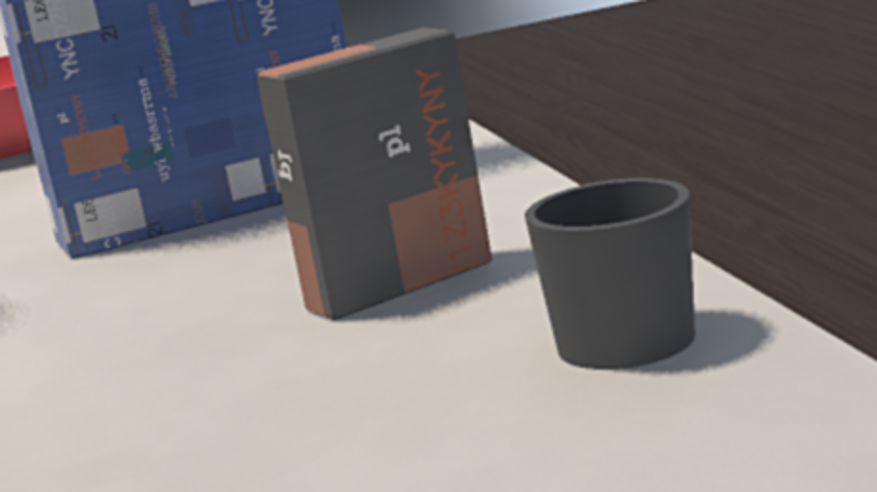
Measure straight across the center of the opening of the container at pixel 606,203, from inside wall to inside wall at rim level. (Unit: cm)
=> 3
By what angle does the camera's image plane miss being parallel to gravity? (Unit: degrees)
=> 17
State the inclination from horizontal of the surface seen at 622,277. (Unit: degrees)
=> 86
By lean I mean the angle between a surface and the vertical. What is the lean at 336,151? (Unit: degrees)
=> 0
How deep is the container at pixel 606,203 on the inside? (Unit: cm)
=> 3
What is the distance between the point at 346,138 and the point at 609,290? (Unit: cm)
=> 9
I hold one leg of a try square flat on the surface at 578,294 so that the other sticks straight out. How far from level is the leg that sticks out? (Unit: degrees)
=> 5
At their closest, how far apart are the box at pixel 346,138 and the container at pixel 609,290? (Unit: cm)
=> 6
